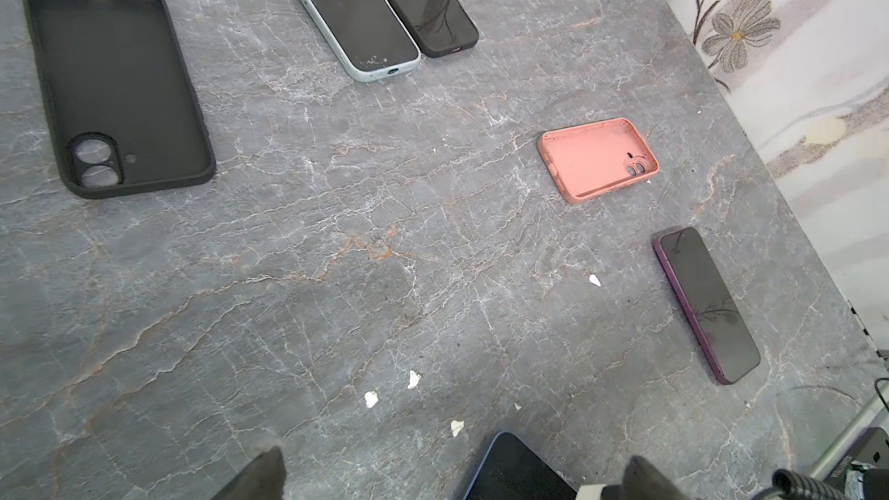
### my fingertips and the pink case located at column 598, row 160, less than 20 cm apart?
No

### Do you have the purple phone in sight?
Yes

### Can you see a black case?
Yes

